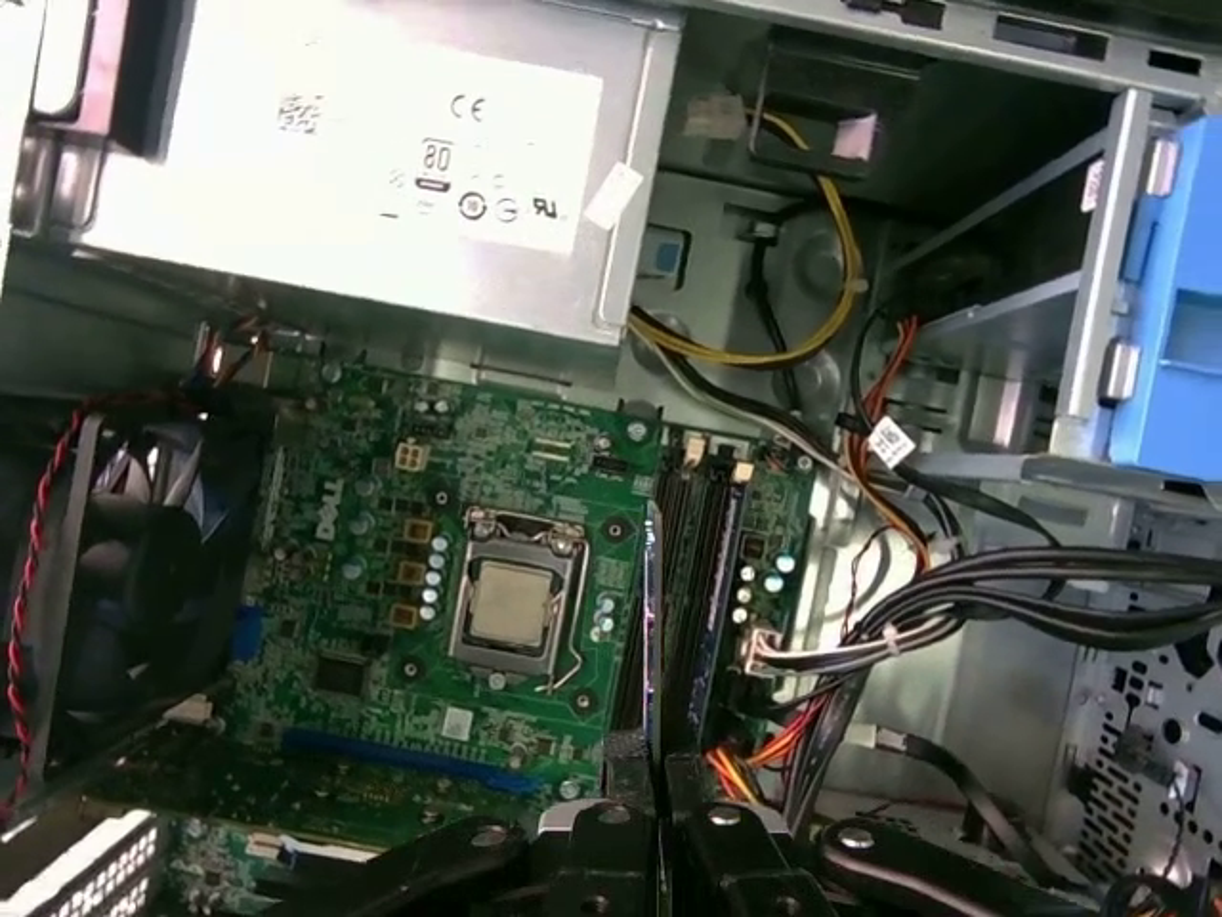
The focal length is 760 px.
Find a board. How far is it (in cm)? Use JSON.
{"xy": [384, 463], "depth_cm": 31.8}
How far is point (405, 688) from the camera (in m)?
0.324
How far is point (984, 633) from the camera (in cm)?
34.3
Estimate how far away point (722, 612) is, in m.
0.313
